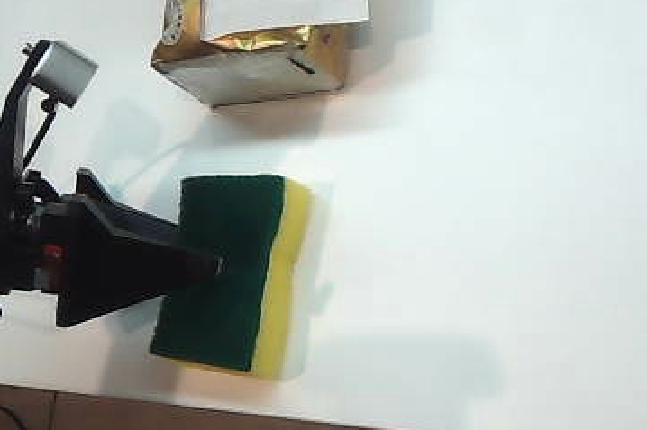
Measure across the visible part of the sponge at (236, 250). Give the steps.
Real size ≈ 10.1 cm
Opposite edges: (214, 368), (251, 178)
Apparent size = √((251 − 214)² + (368 − 178)²) = 194 px
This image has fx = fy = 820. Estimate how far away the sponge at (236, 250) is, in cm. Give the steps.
Distance from the camera = focal length × real size ÷ apparent size = 820 × 10.1 ÷ 194 = 42.7 cm
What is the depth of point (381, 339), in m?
0.399
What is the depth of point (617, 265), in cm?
34.0
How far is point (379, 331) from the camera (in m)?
0.400
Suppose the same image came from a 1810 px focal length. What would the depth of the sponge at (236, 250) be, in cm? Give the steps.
Distance from the camera = focal length × real size ÷ apparent size = 1810 × 10.1 ÷ 194 = 94.2 cm
